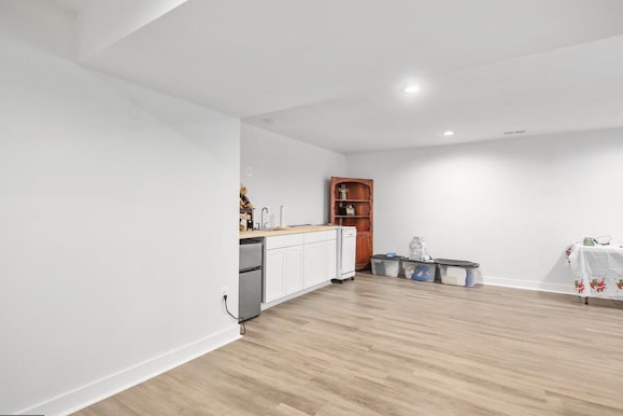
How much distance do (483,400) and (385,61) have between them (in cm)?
229

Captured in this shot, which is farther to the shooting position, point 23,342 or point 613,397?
point 613,397

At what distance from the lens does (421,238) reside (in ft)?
19.4

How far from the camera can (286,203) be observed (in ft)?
17.4

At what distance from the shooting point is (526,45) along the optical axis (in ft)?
5.59

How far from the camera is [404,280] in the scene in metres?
5.71

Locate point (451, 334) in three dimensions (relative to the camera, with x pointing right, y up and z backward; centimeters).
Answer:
(143, -129, -325)

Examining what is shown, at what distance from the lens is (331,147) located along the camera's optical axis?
20.2ft

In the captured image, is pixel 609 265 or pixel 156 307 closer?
pixel 156 307

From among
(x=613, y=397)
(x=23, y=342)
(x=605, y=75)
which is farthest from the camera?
(x=605, y=75)

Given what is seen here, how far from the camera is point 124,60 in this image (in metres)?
2.02

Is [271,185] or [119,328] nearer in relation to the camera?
[119,328]

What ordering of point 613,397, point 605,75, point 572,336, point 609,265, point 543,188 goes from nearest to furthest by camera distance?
point 613,397 < point 605,75 < point 572,336 < point 609,265 < point 543,188

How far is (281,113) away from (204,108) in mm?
1251

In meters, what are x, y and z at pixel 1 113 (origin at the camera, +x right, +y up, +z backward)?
(-1.67, 0.51, -1.74)

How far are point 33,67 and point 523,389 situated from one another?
3.77 meters

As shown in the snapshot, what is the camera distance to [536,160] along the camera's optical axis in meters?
5.12

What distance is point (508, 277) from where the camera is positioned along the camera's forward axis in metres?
5.31

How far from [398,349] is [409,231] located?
144 inches

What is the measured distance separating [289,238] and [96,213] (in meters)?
2.41

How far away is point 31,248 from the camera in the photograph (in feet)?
6.08

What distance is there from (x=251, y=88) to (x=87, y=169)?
4.07ft

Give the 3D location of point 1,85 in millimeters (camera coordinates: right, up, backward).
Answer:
(-1679, 662, -1749)
